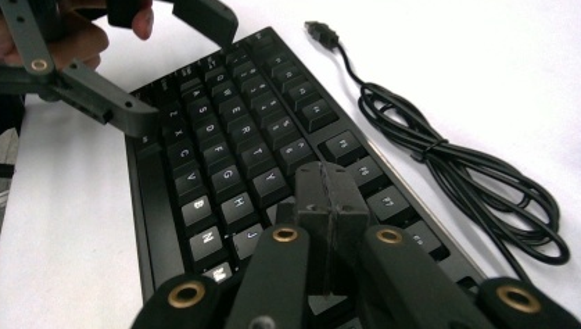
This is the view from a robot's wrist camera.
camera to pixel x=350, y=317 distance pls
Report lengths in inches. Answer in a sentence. It's 4.3 in away.
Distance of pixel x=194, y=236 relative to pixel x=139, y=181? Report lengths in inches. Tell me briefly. Roughly 2.3 in in a straight line.
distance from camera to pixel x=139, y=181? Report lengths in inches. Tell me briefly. Roughly 6.8 in.
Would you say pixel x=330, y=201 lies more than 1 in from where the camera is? yes
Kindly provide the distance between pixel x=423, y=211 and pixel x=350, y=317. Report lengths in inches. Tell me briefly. Around 2.0 in, point to point.
